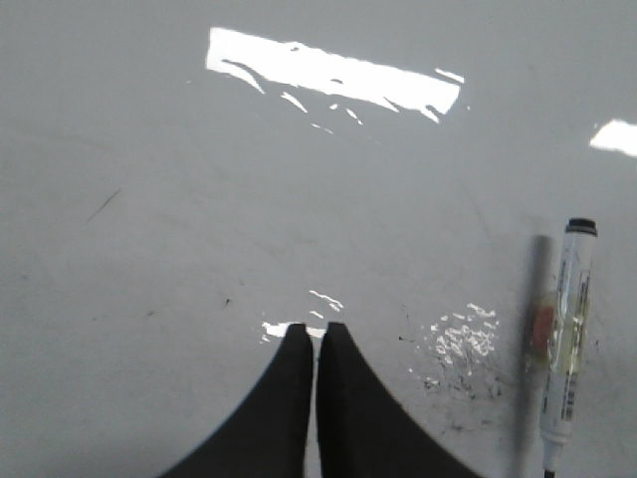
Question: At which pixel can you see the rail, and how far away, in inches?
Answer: No rail visible

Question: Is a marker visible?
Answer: Yes

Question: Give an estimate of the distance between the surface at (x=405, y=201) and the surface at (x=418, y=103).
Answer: 2.1 in

